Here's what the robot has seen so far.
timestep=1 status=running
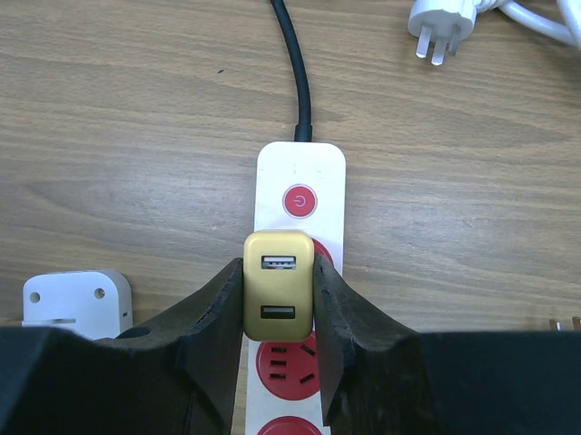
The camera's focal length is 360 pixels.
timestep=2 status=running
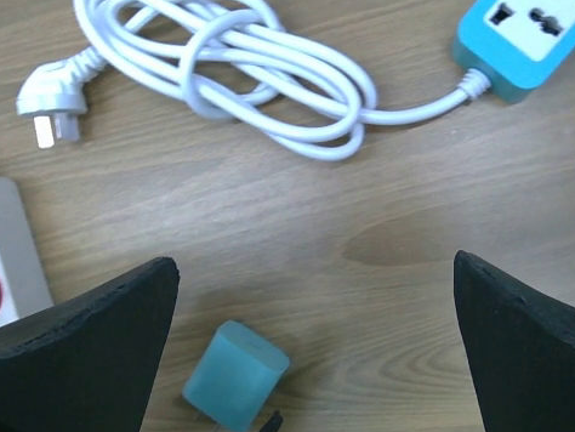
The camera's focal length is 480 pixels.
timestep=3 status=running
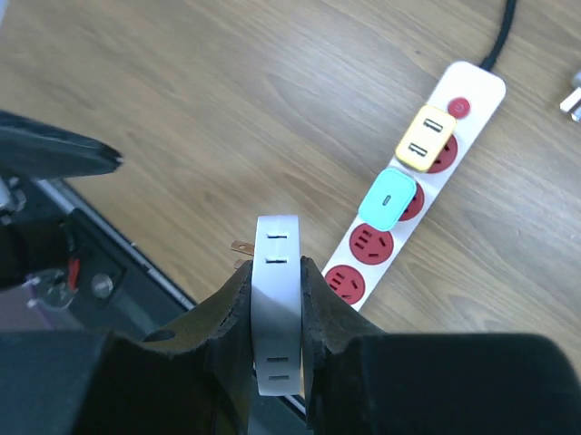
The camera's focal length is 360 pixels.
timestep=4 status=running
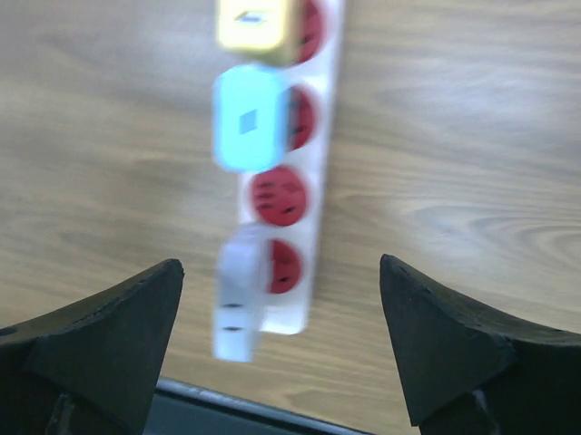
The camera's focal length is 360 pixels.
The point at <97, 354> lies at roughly 9 cm from the camera.
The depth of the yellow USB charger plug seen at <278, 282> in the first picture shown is 13 cm.
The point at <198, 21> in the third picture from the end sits 25 cm from the camera.
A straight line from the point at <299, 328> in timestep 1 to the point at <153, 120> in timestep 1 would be 16 cm long.
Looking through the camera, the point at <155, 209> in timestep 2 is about 29 cm away.
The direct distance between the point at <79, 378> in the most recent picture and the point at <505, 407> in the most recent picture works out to 9 cm.
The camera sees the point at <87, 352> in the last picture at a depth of 8 cm.
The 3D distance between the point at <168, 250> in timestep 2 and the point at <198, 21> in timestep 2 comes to 13 cm.
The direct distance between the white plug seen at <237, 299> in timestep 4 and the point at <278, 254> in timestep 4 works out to 5 cm.
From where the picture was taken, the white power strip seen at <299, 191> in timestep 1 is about 18 cm away.
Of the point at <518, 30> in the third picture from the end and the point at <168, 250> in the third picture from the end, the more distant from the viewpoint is the point at <168, 250> in the third picture from the end.
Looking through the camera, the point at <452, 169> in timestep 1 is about 21 cm away.
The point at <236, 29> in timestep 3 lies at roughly 34 cm from the camera.
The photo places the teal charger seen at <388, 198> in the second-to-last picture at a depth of 25 cm.
